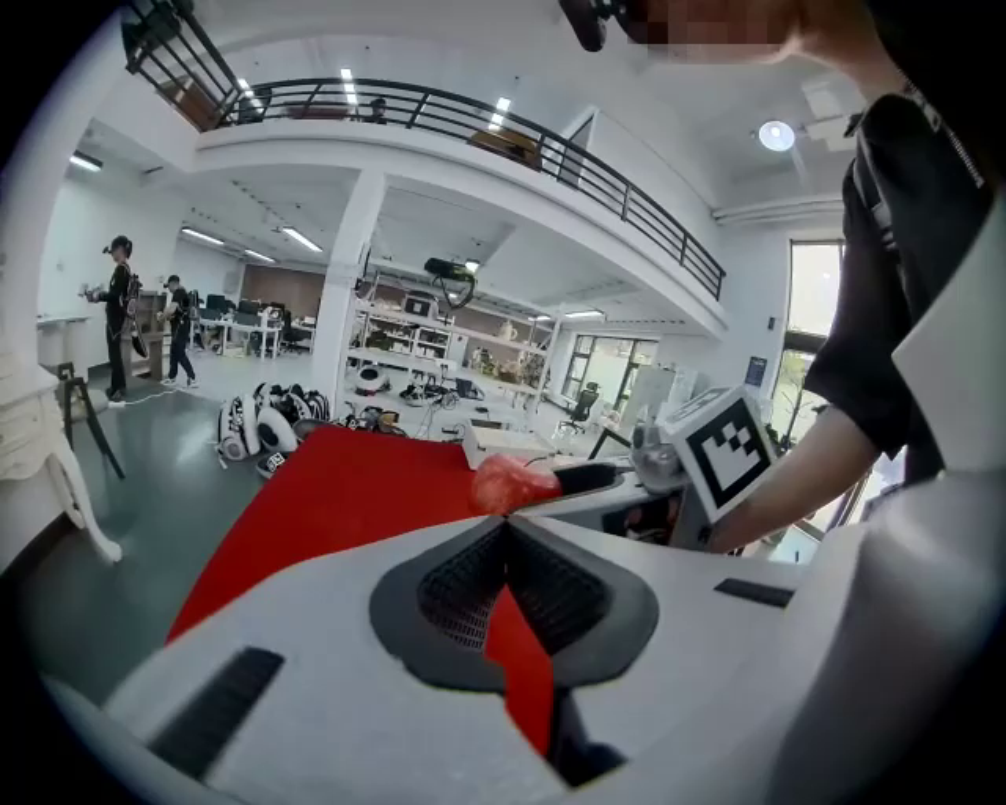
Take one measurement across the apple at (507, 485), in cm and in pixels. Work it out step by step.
Actual size: about 7.5 cm
Opposite edges: (472, 485), (560, 485)
Size in pixels = 560 - 472 = 88 px
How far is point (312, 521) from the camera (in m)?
0.294
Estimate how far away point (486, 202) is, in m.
1.785
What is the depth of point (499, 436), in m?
0.676
